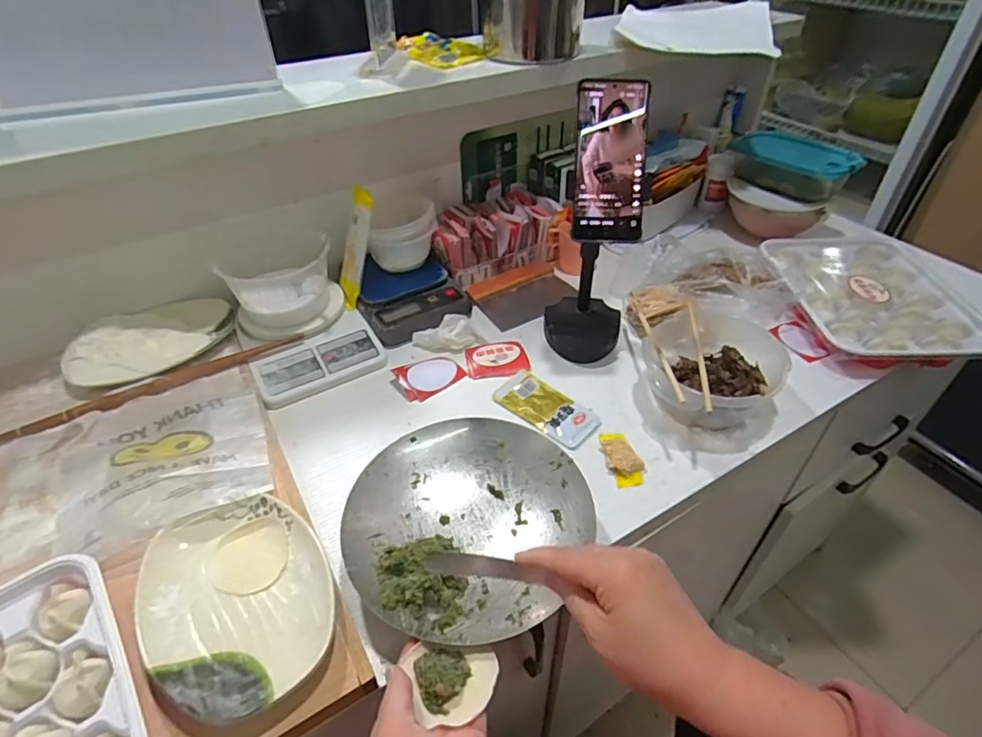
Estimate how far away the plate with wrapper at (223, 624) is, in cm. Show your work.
Edge pixels: (234, 500), (234, 722)
Real span parallel to the image plane ≈ 18.1 cm
Apparent span = 722 - 500 = 222 px
Focal length ≈ 530 px
Depth = focal length × real span / apparent span = 530 × 18.1 / 222 = 43.2 cm
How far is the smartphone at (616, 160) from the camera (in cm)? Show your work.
Edge pixels: (614, 79), (608, 242)
Real span parallel to the image plane ≈ 16.8 cm
Apparent span = √((614 - 608)² + (242 - 79)²) = 163 px
Depth = focal length × real span / apparent span = 530 × 16.8 / 163 = 54.6 cm
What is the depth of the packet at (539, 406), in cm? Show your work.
Edge pixels: (504, 383), (589, 437)
Real span parallel to the image plane ≈ 12.0 cm
Apparent span = √((589 - 504)² + (437 - 383)²) = 101 px
Depth = focal length × real span / apparent span = 530 × 12.0 / 101 = 63.0 cm
